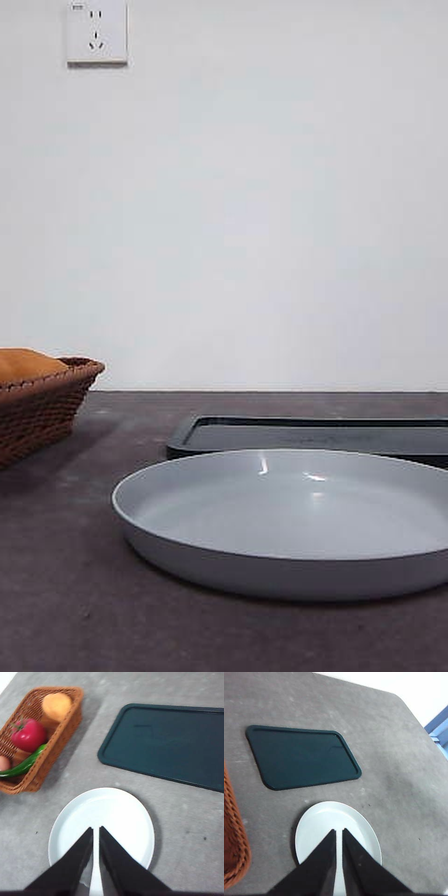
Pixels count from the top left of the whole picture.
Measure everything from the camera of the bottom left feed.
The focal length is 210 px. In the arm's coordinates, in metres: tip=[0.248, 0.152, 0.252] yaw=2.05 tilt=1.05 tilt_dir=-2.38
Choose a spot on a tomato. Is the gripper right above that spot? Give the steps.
Tomato: at (29, 735)
Spot straight below the gripper: (165, 890)
Offset right in the image ≈ -0.227 m
Offset up in the image ≈ 0.315 m
Image right, in the arm's axes = (cos(yaw), sin(yaw)) = (cos(2.05), sin(2.05)) = (-0.461, 0.887)
Image up, in the arm's axes = (-sin(yaw), cos(yaw)) = (-0.887, -0.461)
Move = offset right * image right + offset up * image up = -0.227 * (-0.461, 0.887) + 0.315 * (-0.887, -0.461) = (-0.175, -0.347) m
Target = tip + move = (0.248, 0.152) + (-0.175, -0.347) = (0.073, -0.195) m
Distance to move = sqrt((-0.175)^2 + (-0.347)^2) = 0.389 m
Lined up (within 0.02 m)? 0.389 >= 0.02, so no
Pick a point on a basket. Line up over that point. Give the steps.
Basket: at (63, 721)
Spot straight below the gripper: (165, 890)
Offset right in the image ≈ -0.139 m
Offset up in the image ≈ 0.321 m
Image right, in the arm's axes = (cos(yaw), sin(yaw)) = (cos(2.05), sin(2.05)) = (-0.461, 0.887)
Image up, in the arm's axes = (-sin(yaw), cos(yaw)) = (-0.887, -0.461)
Move = offset right * image right + offset up * image up = -0.139 * (-0.461, 0.887) + 0.321 * (-0.887, -0.461) = (-0.221, -0.271) m
Target = tip + move = (0.248, 0.152) + (-0.221, -0.271) = (0.027, -0.119) m
Distance to move = sqrt((-0.221)^2 + (-0.271)^2) = 0.350 m
Lined up to begin with (within 0.02 m)? 0.350 >= 0.02, so no
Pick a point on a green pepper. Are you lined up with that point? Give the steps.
Green pepper: at (19, 767)
Spot straight below the gripper: (165, 890)
Offset right in the image ≈ -0.257 m
Offset up in the image ≈ 0.249 m
Image right, in the arm's axes = (cos(yaw), sin(yaw)) = (cos(2.05), sin(2.05)) = (-0.461, 0.887)
Image up, in the arm's axes = (-sin(yaw), cos(yaw)) = (-0.887, -0.461)
Move = offset right * image right + offset up * image up = -0.257 * (-0.461, 0.887) + 0.249 * (-0.887, -0.461) = (-0.102, -0.343) m
Target = tip + move = (0.248, 0.152) + (-0.102, -0.343) = (0.146, -0.191) m
Distance to move = sqrt((-0.102)^2 + (-0.343)^2) = 0.358 m
Lined up (within 0.02 m)? 0.358 >= 0.02, so no
